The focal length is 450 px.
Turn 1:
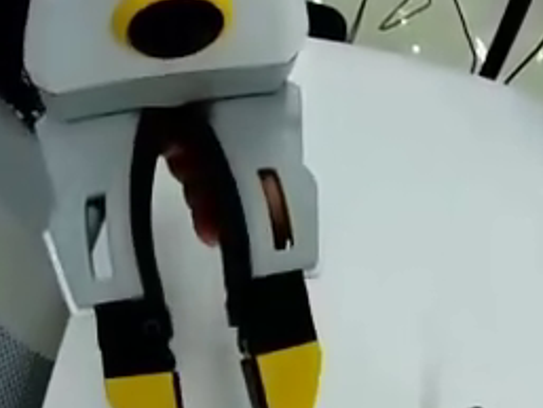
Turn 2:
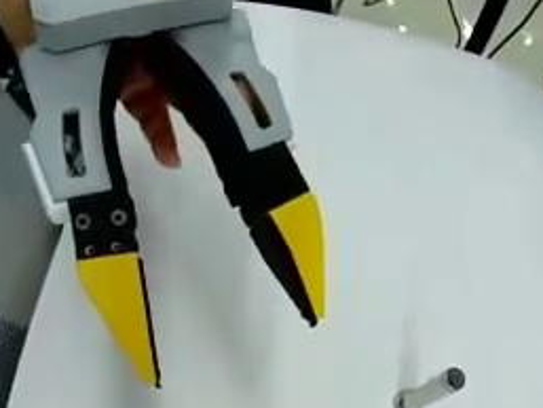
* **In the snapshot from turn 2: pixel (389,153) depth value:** 0.349 m
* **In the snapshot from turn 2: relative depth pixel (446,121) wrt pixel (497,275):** 0.095 m
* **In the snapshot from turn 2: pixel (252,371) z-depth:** 0.231 m
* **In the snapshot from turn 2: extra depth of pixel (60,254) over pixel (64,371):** 0.043 m
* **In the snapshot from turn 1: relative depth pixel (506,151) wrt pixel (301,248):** 0.260 m
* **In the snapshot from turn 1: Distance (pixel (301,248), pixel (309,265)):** 0.006 m
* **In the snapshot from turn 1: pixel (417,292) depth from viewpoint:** 0.286 m
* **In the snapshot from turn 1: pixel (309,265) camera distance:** 0.140 m
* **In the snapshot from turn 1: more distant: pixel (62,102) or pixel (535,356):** pixel (535,356)
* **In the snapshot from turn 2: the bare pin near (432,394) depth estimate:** 0.197 m
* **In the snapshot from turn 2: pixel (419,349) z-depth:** 0.253 m
